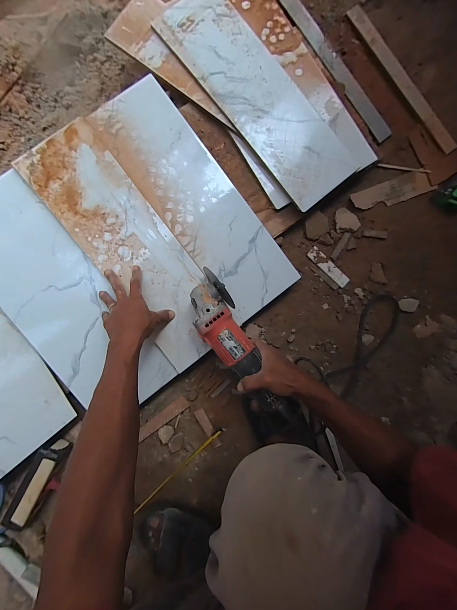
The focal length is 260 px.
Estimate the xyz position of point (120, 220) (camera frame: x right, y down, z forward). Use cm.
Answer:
(-20.7, -16.3, 49.5)

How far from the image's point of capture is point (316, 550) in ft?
0.535

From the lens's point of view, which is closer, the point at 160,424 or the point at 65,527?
the point at 65,527

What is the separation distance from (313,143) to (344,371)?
1.613 ft

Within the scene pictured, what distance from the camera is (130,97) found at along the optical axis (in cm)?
50.4

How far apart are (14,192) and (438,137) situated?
93.3 centimetres

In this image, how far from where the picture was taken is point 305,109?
1.780 feet

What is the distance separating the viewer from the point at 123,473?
276mm

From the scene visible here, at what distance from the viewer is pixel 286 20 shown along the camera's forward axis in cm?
56.7

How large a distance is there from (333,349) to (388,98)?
2.020ft

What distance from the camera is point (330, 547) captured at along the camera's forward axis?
0.539 ft

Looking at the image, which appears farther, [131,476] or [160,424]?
[160,424]

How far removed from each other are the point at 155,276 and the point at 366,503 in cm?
44.3

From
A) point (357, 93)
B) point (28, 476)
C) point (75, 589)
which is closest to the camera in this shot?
point (75, 589)

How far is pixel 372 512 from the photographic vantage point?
0.203m

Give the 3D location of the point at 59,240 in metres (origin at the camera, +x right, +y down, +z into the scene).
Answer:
(-0.323, -0.123, 0.493)

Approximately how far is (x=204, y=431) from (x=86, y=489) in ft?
1.077

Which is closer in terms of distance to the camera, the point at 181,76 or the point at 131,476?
the point at 131,476

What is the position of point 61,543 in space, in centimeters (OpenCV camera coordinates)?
(-14.4, 20.5, 22.1)

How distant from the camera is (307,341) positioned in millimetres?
577

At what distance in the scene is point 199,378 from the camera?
561 millimetres

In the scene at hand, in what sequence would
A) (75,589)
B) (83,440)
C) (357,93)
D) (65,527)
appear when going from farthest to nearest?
1. (357,93)
2. (83,440)
3. (65,527)
4. (75,589)

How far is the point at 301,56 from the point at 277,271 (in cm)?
47.1
